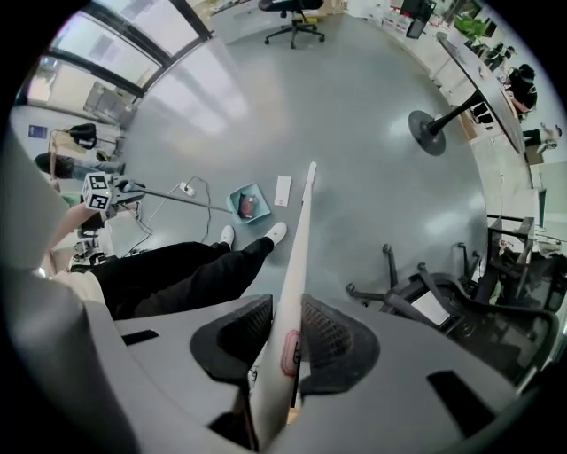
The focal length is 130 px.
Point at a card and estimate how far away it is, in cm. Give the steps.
Pixel: (283, 189)
Edges: (280, 206), (284, 177)
Span in pixels = √((284 − 280)² + (206 − 177)²) = 29 px
Actual span ≈ 20.8 cm
Distance from the camera = focal length × actual span ÷ span in pixels = 130 × 20.8 ÷ 29 = 93.2 cm
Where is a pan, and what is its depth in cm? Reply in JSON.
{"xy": [247, 202], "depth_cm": 93.4}
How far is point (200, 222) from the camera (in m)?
1.054
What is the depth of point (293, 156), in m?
0.888
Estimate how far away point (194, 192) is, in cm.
103.7
